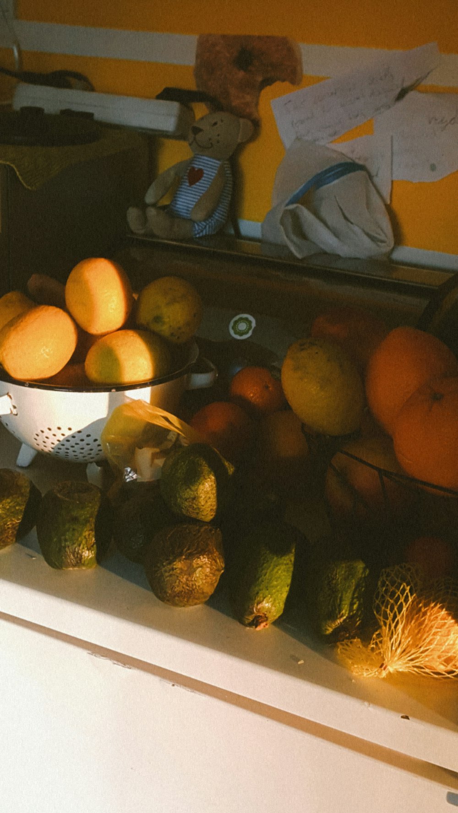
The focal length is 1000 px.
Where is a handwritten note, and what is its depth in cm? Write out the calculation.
Pixel: (352, 96)
Edge pixels: (279, 130), (438, 55)
Size in pixels = sqrt((438 - 279)^2 + (130 - 55)^2) = 176 px
Actual size ≈ 21.3 cm
Depth = focal length * actual size / size in pixels = 1000 * 21.3 / 176 = 121.0 cm
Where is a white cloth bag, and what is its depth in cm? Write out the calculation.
Pixel: (327, 206)
Edge pixels: (276, 171), (390, 250)
Size in pixels = sqrt((390 - 276)^2 + (250 - 171)^2) = 139 px
Actual size ≈ 16.6 cm
Depth = focal length * actual size / size in pixels = 1000 * 16.6 / 139 = 119.4 cm
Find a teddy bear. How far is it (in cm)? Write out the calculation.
Pixel: (195, 182)
Edge pixels: (158, 236), (237, 117)
Size in pixels = sqrt((237 - 158)^2 + (236 - 117)^2) = 143 px
Actual size ≈ 17.6 cm
Depth = focal length * actual size / size in pixels = 1000 * 17.6 / 143 = 123.1 cm
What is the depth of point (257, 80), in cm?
123.7
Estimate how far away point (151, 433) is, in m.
0.797
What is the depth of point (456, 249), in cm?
120.8
